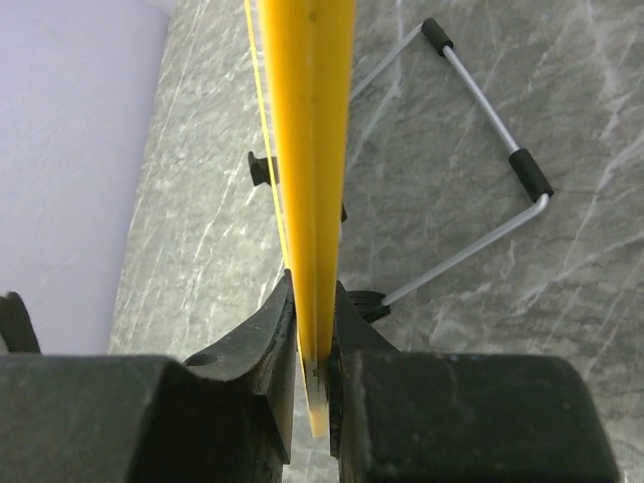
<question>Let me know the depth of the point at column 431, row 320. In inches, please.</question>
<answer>8.7 in.</answer>
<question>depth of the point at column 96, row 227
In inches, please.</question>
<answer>23.1 in.</answer>
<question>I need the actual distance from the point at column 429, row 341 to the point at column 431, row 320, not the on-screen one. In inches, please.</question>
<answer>0.5 in.</answer>
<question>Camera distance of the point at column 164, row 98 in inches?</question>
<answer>22.8 in.</answer>
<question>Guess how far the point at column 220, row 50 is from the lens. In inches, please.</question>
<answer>18.7 in.</answer>
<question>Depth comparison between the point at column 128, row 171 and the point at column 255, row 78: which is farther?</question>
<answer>The point at column 128, row 171.</answer>
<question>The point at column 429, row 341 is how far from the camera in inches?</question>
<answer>8.7 in.</answer>
